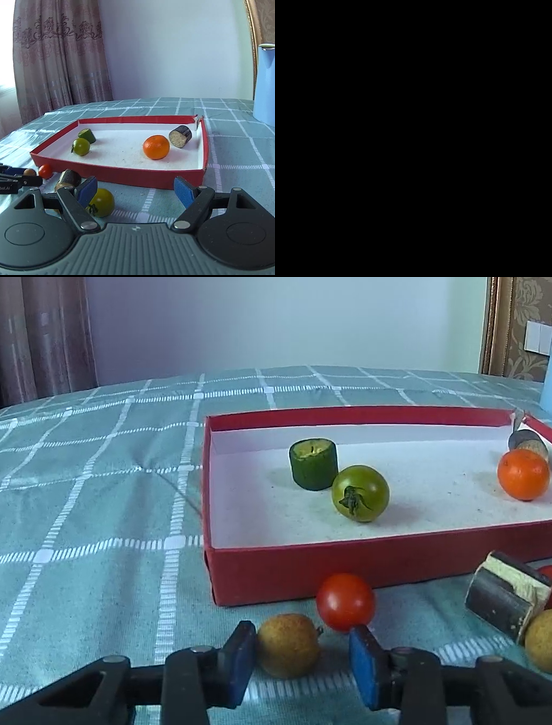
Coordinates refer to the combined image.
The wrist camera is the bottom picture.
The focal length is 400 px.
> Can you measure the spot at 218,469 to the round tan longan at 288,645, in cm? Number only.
19.0
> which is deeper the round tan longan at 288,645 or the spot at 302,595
spot at 302,595
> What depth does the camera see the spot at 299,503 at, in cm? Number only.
26.2
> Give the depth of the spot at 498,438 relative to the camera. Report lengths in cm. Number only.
36.9
